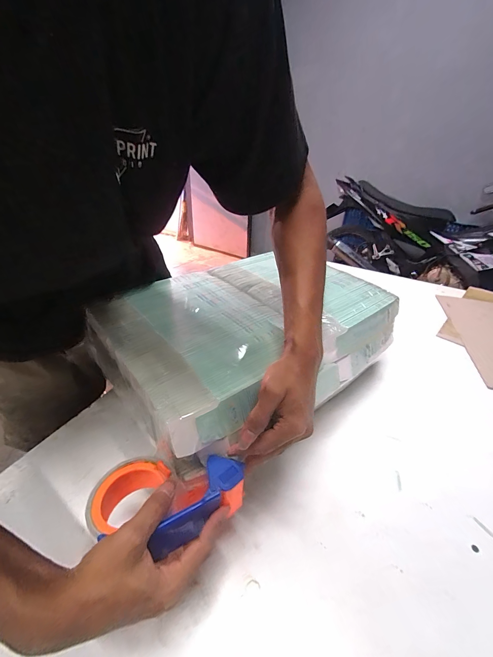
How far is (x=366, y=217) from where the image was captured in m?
2.116

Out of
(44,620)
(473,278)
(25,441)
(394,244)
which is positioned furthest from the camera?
(394,244)

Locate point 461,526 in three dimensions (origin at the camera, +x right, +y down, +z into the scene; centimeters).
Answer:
(28.2, 26.0, 37.0)

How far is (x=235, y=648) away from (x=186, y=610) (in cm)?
5.9

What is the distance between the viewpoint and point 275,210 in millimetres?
392

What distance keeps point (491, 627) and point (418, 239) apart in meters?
2.074

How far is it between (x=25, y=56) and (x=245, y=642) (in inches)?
28.27

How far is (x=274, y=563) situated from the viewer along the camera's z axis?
33.2 centimetres

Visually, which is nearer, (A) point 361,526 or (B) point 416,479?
(A) point 361,526

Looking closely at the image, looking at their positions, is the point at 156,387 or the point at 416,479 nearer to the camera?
the point at 156,387

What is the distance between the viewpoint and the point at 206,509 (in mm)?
290

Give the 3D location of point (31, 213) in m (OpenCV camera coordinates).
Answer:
(-0.318, -0.170, 0.417)

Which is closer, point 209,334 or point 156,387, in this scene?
point 156,387

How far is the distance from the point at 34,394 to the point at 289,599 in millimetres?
469

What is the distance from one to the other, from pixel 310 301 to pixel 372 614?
13.64 inches

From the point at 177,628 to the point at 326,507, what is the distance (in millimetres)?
213

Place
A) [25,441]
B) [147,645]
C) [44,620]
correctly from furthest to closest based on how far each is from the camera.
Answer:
[25,441]
[147,645]
[44,620]

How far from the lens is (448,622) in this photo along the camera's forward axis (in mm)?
297

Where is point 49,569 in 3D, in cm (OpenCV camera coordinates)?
(-15.8, 19.3, 22.7)

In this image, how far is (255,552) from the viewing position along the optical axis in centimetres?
33.9

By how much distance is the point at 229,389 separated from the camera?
1.067 ft

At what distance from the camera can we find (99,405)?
0.506 meters

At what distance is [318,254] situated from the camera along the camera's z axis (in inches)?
14.26
